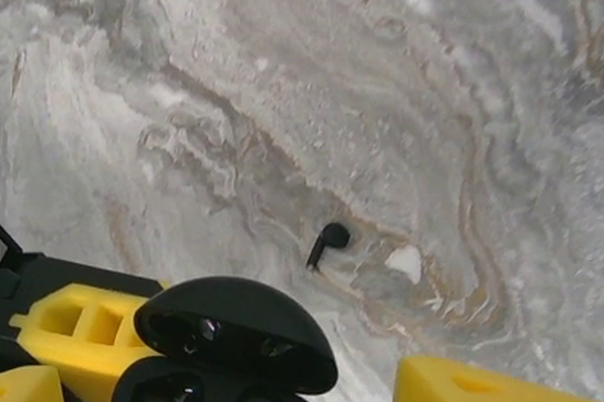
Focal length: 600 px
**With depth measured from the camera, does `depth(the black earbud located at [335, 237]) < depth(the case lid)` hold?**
no

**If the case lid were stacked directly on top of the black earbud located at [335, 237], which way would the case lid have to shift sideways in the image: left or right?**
right

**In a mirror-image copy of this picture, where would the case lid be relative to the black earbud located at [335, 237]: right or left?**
right

